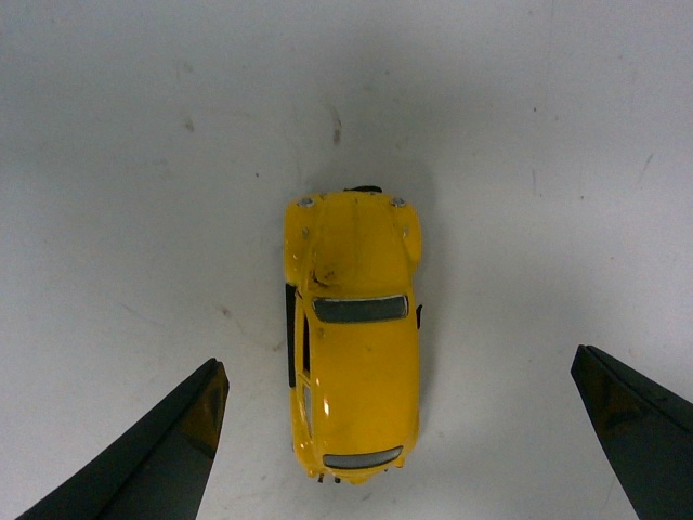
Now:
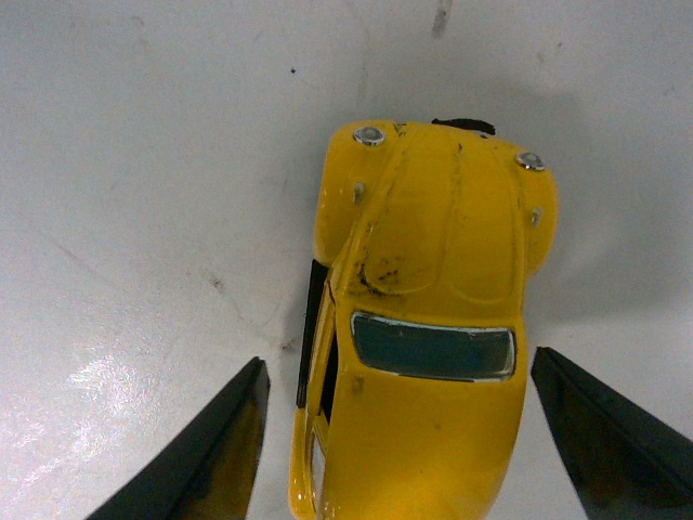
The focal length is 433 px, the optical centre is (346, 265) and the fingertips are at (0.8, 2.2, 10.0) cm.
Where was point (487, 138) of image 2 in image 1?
[375, 194]
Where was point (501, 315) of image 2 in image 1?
[397, 287]
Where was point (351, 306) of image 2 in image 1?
[311, 295]
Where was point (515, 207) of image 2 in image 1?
[392, 227]
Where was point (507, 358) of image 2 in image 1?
[403, 308]
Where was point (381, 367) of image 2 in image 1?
[332, 322]
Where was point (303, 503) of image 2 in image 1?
[306, 449]
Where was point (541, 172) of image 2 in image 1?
[405, 207]
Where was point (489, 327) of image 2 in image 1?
[392, 295]
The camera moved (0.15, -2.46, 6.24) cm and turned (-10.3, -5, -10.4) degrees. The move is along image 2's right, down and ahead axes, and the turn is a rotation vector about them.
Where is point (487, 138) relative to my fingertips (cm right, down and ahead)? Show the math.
Same point in image 1: (375, 194)
Lens distortion: small
With the camera's turn undone = (375, 194) rotated by (10.3, 5, 10.4) degrees = (436, 120)
Shift in x = 436 − 487 = -51 px
Pixels from centre = 436 − 346 = 90 px
Depth = (focal length × move right − pixels from centre × move ahead) / shift = (433 × 0.15 − 90 × 6.24) / (-51) = (64.95 − 561.6) / (-51) = -496.65 / (-51) = 9.7 cm
Right of the camera = (x − centre x) × depth / focal length = (487 − 346) × 9.7 / 433 = 3.2 cm
Down from the camera = (y − centre y) × depth / focal length = (138 − 265) × 9.7 / 433 = -2.8 cm
From the fingertips = (right, down, depth) − fingertips = (3.2, -2.8, 9.7) − (0.8, 2.2, 10.0) = (2.4, -5.0, -0.3) cm
Is that point where the fingertips would close? no
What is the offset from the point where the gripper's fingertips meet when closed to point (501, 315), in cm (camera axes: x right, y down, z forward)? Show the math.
Same point in image 1: (397, 287)
Lens distortion: small
With the camera's turn undone = (397, 287) rotated by (10.3, 5, 10.4) degrees = (438, 222)
Shift in y = 222 − 315 = -93 px
Pixels from centre = 222 − 265 = -43 px
Depth = (focal length × move down − pixels from centre × move ahead) / shift = (433 × (-2.46) − (-43) × 6.24) / (-93) = (-1065.18 − (-268.32)) / (-93) = -796.86 / (-93) = 8.6 cm
Right of the camera = (x − centre x) × depth / focal length = (501 − 346) × 8.6 / 433 = 3.1 cm
Down from the camera = (y − centre y) × depth / focal length = (315 − 265) × 8.6 / 433 = 1.0 cm
From the fingertips = (right, down, depth) − fingertips = (3.1, 1.0, 8.6) − (0.8, 2.2, 10.0) = (2.3, -1.2, -1.4) cm
Is that point where the fingertips would close? no
